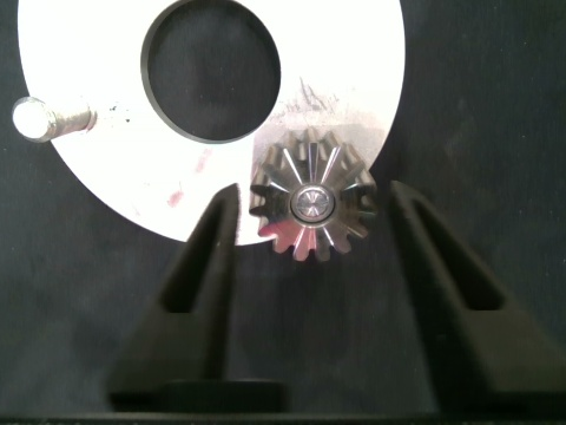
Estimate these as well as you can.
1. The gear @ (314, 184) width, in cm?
3.8 cm wide.
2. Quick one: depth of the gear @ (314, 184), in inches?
Depth: 4.6 in.
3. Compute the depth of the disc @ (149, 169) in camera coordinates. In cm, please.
Its depth is about 15.3 cm.
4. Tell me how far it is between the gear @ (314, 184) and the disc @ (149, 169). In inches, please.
2.9 in
